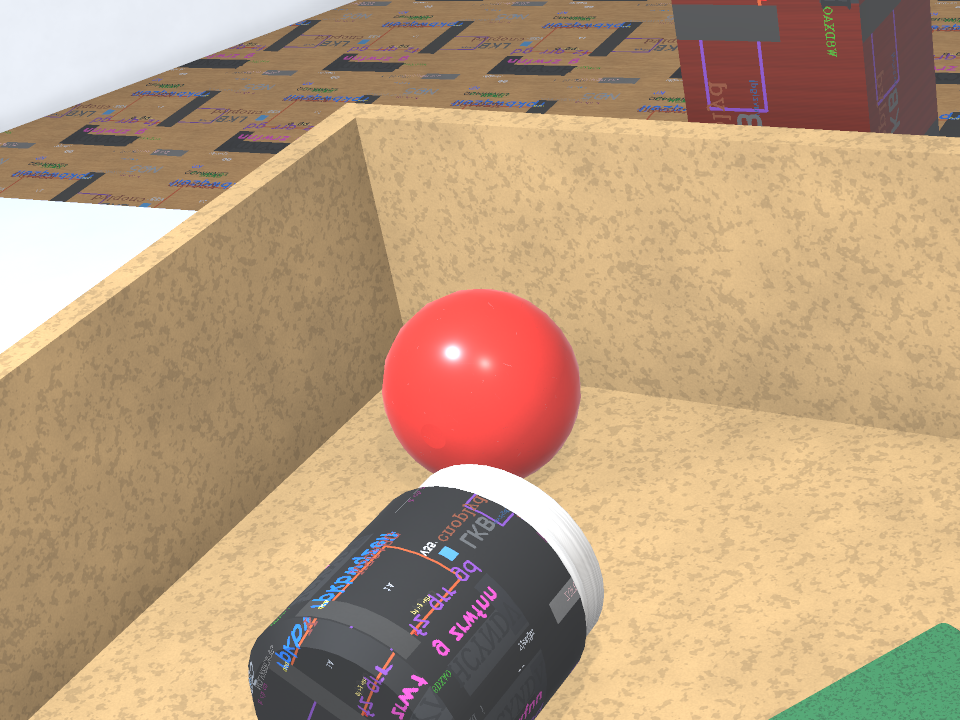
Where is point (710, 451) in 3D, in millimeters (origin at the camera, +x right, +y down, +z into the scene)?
(89, 35, 736)

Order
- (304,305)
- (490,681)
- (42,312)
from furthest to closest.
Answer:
(42,312)
(304,305)
(490,681)

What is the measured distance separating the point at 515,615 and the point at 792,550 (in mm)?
143

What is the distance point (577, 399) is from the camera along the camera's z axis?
2.373 feet

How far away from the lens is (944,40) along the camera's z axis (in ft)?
9.500

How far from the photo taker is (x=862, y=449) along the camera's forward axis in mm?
718

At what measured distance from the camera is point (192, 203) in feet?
9.439

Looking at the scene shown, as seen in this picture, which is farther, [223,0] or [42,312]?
[223,0]

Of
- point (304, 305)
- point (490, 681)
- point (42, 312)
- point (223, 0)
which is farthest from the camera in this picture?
point (223, 0)

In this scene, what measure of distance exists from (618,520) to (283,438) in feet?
0.486

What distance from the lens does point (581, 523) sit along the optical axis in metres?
0.709

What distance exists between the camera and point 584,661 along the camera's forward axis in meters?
0.638

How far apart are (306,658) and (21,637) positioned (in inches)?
5.98

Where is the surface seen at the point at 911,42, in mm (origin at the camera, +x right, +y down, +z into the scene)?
(163, -120, 724)

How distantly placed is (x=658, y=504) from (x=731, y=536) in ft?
0.120

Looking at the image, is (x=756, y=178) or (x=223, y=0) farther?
(x=223, y=0)

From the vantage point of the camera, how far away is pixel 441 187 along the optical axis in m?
0.782

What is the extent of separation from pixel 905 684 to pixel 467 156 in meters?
0.300

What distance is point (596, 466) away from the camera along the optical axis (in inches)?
29.19

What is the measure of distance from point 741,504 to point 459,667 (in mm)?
187

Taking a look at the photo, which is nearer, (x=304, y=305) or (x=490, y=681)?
(x=490, y=681)

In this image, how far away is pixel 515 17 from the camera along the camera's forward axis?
3344mm

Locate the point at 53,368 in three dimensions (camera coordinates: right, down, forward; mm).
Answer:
(-147, 3, 657)
